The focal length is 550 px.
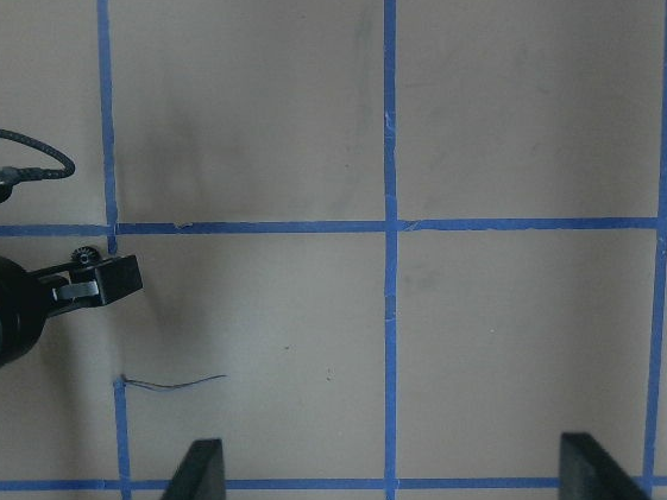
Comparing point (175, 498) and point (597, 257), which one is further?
point (597, 257)

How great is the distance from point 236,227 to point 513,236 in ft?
0.800

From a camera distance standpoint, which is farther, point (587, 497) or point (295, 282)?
point (295, 282)

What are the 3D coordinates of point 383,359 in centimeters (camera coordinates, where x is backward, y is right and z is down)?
(-49.9, 4.5, 9.9)

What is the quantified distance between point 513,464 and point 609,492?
43.1cm

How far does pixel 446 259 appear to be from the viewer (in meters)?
0.487

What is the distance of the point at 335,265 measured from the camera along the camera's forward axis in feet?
1.611

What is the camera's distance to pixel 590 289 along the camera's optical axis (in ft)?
1.594

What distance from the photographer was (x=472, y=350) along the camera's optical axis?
1.627 feet

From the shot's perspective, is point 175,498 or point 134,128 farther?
point 134,128

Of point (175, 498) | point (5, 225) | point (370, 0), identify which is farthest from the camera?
point (5, 225)

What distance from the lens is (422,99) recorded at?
0.472 meters

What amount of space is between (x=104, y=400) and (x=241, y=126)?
0.280 metres

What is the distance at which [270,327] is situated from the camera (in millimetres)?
499

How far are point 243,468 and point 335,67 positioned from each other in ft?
1.220

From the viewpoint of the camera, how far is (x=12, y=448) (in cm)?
52.0

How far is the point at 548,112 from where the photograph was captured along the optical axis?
0.470 meters

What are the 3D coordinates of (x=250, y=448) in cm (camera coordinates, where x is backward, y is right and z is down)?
(-51.3, -7.7, 18.3)

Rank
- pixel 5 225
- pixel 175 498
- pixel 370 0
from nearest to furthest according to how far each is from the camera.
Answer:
pixel 175 498 → pixel 370 0 → pixel 5 225

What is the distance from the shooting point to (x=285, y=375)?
1.653 feet

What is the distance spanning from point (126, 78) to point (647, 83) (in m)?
0.445

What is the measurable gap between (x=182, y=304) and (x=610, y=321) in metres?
0.383

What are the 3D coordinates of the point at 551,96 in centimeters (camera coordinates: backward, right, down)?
(-46.8, 18.6, -13.1)
